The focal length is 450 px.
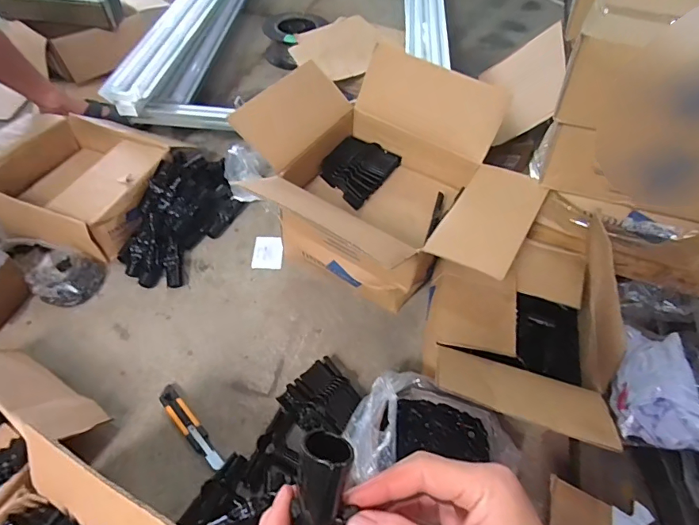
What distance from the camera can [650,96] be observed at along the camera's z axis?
72.9 cm

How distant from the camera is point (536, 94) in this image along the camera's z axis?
115.0cm

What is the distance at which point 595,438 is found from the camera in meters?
0.609

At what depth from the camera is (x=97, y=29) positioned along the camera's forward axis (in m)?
1.389

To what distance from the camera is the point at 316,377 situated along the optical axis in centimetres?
82.9

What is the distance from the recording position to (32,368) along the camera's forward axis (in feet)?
2.522

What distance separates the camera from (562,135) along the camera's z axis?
73.5 centimetres

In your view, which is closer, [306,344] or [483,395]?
[483,395]

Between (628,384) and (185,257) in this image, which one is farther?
(185,257)

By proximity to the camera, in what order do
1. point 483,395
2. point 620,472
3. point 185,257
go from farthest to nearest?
point 185,257 > point 620,472 > point 483,395

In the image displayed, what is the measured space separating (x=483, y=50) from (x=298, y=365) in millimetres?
1441

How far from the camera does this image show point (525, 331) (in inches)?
32.23

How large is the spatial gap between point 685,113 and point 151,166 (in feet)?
3.399

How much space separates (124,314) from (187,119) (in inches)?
21.25

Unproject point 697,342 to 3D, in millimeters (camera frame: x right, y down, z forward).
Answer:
(579, 132, 742)

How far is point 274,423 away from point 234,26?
152.0 cm

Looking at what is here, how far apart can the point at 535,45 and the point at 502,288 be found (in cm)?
71.8

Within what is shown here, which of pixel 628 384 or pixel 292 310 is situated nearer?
pixel 628 384

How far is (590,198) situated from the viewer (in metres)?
0.792

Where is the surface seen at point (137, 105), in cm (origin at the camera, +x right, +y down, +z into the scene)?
(-52.4, -38.7, 110.4)

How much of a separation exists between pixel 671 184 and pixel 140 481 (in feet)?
3.403

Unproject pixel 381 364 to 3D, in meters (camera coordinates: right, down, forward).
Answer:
(0.063, 0.200, 0.876)

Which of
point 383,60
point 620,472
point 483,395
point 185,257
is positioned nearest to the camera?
point 483,395
